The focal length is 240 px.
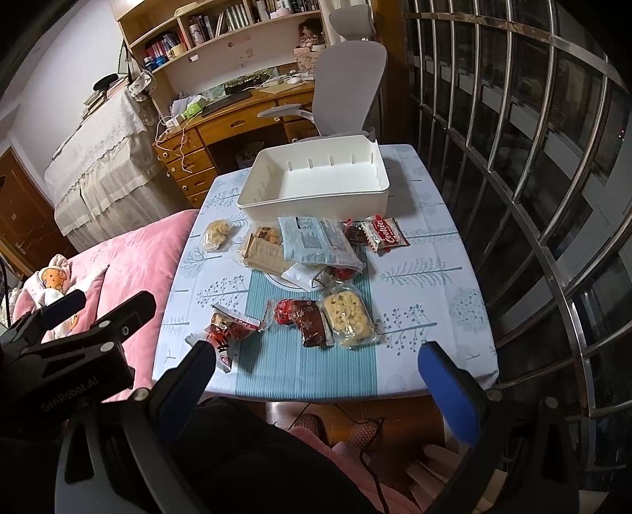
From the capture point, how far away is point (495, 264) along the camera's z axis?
0.514m

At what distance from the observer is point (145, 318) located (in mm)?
118

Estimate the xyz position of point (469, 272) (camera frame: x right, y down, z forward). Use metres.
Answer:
(0.290, 0.001, 0.396)

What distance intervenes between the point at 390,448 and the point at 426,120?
127.7cm

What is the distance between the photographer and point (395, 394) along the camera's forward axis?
318mm

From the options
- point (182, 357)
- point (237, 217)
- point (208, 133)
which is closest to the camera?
point (182, 357)

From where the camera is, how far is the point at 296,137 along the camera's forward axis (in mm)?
1239

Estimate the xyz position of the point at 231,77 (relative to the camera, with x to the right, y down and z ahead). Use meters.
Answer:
(-0.606, -1.396, 1.247)

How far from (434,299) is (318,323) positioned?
8.03 inches

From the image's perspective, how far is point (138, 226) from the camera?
153.2 centimetres

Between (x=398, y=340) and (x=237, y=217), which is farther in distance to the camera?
(x=237, y=217)

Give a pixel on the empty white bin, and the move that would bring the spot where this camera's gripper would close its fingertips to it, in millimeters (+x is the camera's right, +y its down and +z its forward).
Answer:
(316, 206), offset (-1, -166, 340)

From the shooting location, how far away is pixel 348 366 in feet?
1.166

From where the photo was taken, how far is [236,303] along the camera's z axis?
0.458 metres

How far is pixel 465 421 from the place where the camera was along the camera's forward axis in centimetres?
6.5

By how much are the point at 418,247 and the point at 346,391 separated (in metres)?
0.298

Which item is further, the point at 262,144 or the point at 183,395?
the point at 262,144

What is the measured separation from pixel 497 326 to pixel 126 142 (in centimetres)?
202.6
